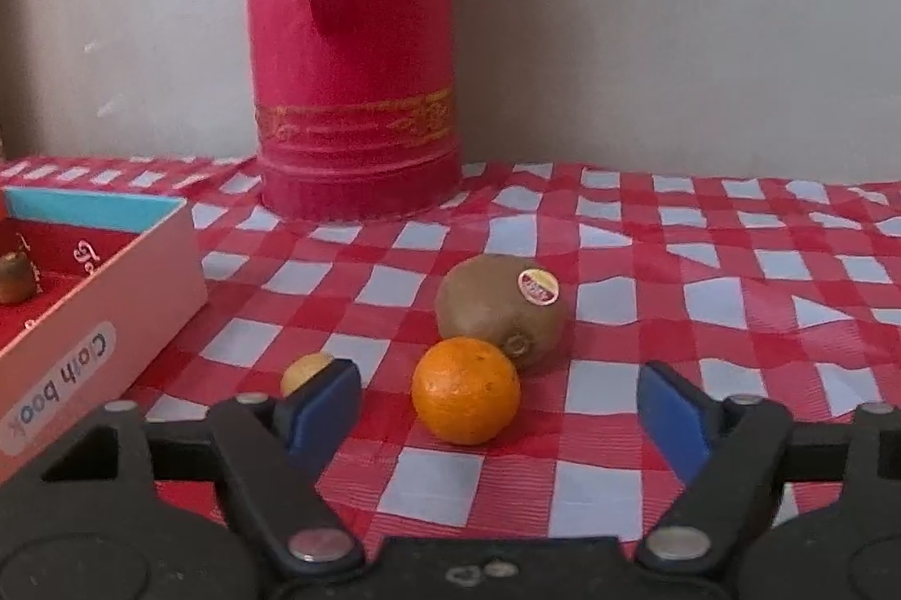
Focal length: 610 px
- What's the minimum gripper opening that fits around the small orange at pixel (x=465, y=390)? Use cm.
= 3.8
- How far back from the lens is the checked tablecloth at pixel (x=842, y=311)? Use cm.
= 28.2
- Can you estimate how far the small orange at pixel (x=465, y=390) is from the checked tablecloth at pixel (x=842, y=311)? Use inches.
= 8.2
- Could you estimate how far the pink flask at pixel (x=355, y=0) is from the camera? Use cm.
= 32.0
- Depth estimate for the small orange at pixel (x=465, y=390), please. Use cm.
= 19.6
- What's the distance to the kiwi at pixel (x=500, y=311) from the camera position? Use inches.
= 9.1
